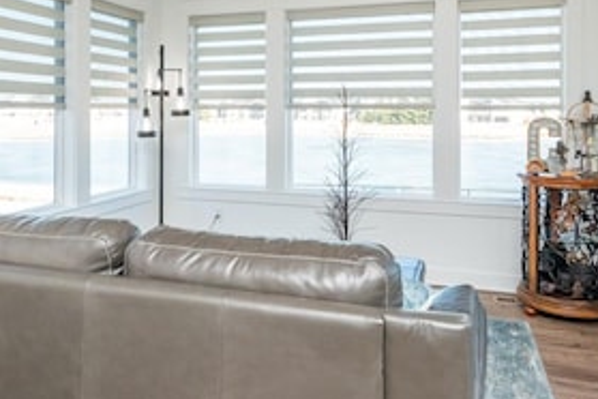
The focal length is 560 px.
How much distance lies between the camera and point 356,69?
4.37m

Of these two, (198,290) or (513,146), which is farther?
(513,146)

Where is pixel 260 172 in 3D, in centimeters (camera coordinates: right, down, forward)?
(-34, -26, 476)

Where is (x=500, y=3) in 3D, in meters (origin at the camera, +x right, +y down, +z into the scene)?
(1.45, -1.43, 3.94)

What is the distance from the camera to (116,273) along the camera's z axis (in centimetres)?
144

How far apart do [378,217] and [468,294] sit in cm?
312

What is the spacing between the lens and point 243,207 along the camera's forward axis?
190 inches

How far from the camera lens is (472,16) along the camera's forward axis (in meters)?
4.05

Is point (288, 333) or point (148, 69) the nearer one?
point (288, 333)

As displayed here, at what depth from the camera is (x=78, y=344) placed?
1338mm

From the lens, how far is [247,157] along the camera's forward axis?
4.80m

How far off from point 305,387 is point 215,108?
3879 millimetres

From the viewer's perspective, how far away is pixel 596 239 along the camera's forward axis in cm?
365

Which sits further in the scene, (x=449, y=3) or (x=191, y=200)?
(x=191, y=200)

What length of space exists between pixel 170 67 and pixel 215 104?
52 cm

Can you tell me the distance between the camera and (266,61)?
4.54 m

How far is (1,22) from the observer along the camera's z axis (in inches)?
124

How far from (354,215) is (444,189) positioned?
721 mm

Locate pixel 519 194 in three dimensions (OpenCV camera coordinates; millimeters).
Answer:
(1573, -72, 4140)

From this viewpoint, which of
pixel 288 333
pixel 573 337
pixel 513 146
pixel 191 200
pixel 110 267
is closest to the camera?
pixel 288 333

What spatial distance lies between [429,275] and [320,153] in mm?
1247

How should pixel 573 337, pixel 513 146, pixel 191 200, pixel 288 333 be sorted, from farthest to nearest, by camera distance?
1. pixel 191 200
2. pixel 513 146
3. pixel 573 337
4. pixel 288 333

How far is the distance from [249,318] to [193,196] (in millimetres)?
3826
